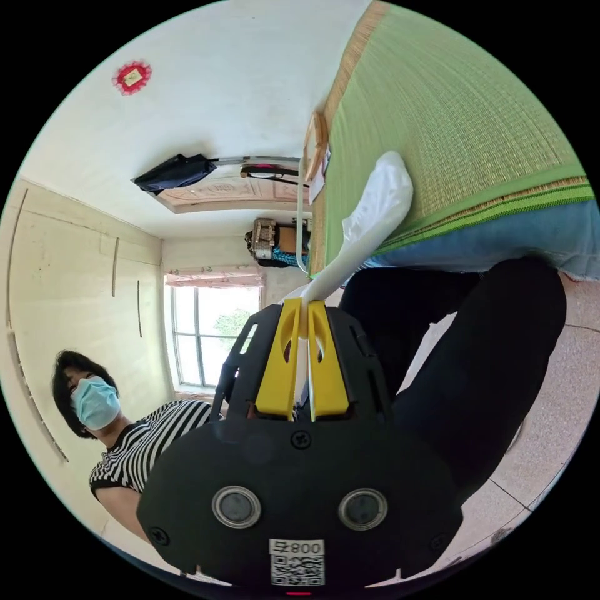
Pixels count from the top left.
Depth of point [177, 340] from the viewer (feet)? Just the number. Answer: 10
How far does the camera sit from point [200, 352] (feet)? Just the number. Answer: 10
Say whether point [282, 444] sits closer to the lens than point [242, 275] does. Answer yes or no. Answer: Yes
How far from the camera would you say point [248, 309] is (feet)? Just the number. Answer: 10
Compute the depth of point [173, 287] in camera coordinates. (in feet) Just the number. Answer: 9
